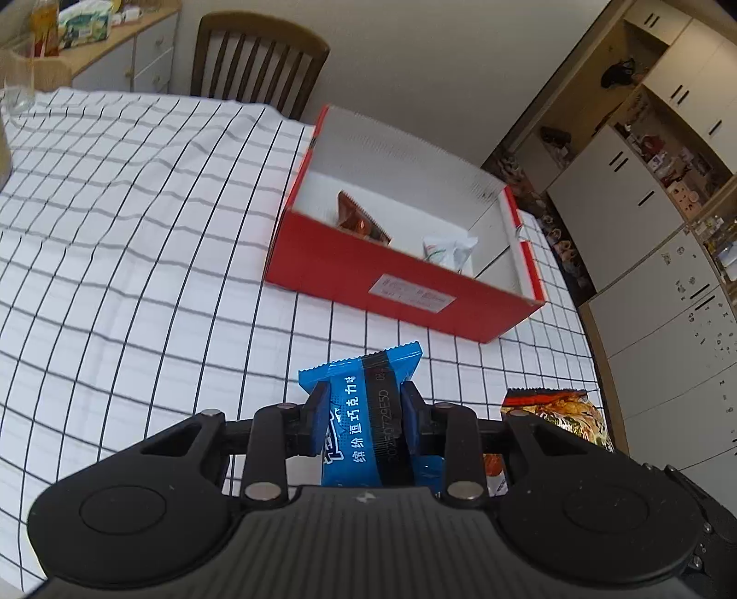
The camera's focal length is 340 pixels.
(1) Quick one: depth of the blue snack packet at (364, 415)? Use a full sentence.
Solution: The camera is separated from the blue snack packet at (364, 415) by 14.2cm.
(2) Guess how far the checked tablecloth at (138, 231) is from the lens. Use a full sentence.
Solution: From the lens, the checked tablecloth at (138, 231) is about 29.8cm away.
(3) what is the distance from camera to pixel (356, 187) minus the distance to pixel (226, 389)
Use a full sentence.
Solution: Along the optical axis, pixel (356, 187) lies beyond pixel (226, 389) by 19.5cm.
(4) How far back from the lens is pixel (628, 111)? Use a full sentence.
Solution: The camera sees pixel (628, 111) at a depth of 159.5cm.
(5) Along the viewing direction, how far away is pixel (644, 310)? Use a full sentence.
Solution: Pixel (644, 310) lies at roughly 148.7cm from the camera.
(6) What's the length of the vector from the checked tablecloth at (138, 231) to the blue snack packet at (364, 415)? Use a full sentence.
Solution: distance from the checked tablecloth at (138, 231) to the blue snack packet at (364, 415) is roughly 30.9cm
